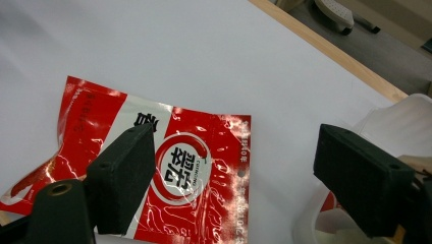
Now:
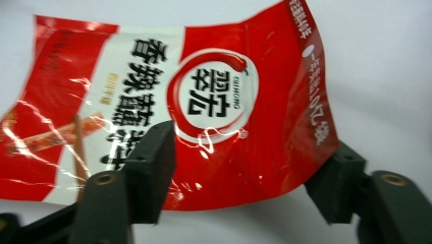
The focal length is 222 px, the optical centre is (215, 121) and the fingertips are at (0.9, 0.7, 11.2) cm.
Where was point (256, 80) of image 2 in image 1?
[209, 168]
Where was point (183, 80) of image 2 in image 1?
[165, 153]
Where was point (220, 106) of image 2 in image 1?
[185, 180]
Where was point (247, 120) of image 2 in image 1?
[198, 196]
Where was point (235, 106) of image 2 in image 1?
[193, 183]
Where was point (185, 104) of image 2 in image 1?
[164, 172]
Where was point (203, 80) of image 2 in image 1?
[177, 158]
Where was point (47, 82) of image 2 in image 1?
[75, 140]
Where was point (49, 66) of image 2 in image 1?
[77, 126]
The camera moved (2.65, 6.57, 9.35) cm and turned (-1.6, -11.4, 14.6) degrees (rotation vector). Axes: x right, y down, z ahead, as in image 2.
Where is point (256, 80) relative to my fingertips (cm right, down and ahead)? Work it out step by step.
Same point in image 1: (209, 168)
Lens distortion: small
Corrected for the turn = (209, 168) rotated by (1.6, 11.4, -14.6) degrees = (265, 157)
Shift in y = 157 - 80 = 77 px
Pixels from centre = 157 - 121 = 36 px
Depth = (focal length * move down - pixels from centre * move ahead) / shift = (222 * 6.57 - 36 * 9.35) / 77 = (1458.54 - 336.6) / 77 = 1121.94 / 77 = 14.6 cm
Right of the camera = (x - centre x) * depth / focal length = (256 - 215) * 14.6 / 222 = 2.7 cm
Down from the camera = (y - centre y) * depth / focal length = (80 - 121) * 14.6 / 222 = -2.7 cm
Offset = (right, down, depth) - fingertips = (2.7, -2.7, 14.6) - (0.9, 0.7, 11.2) = (1.8, -3.4, 3.4) cm
Is that point where the fingertips would close? no
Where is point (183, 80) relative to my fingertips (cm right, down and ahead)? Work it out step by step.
Same point in image 1: (165, 153)
Lens distortion: small
Corrected for the turn = (165, 153) rotated by (1.6, 11.4, -14.6) degrees = (218, 152)
Shift in y = 152 - 80 = 72 px
Pixels from centre = 152 - 121 = 31 px
Depth = (focal length * move down - pixels from centre * move ahead) / shift = (222 * 6.57 - 31 * 9.35) / 72 = (1458.54 - 289.85) / 72 = 1168.69 / 72 = 16.2 cm
Right of the camera = (x - centre x) * depth / focal length = (183 - 215) * 16.2 / 222 = -2.3 cm
Down from the camera = (y - centre y) * depth / focal length = (80 - 121) * 16.2 / 222 = -3.0 cm
Offset = (right, down, depth) - fingertips = (-2.3, -3.0, 16.2) - (0.9, 0.7, 11.2) = (-3.2, -3.7, 5.0) cm
Is that point where the fingertips would close? no
